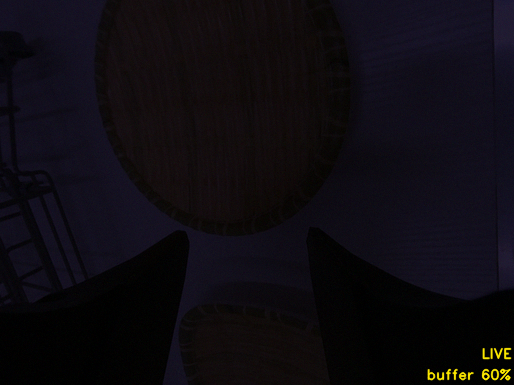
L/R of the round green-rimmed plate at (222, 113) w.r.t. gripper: left
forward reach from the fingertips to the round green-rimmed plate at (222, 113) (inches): 4
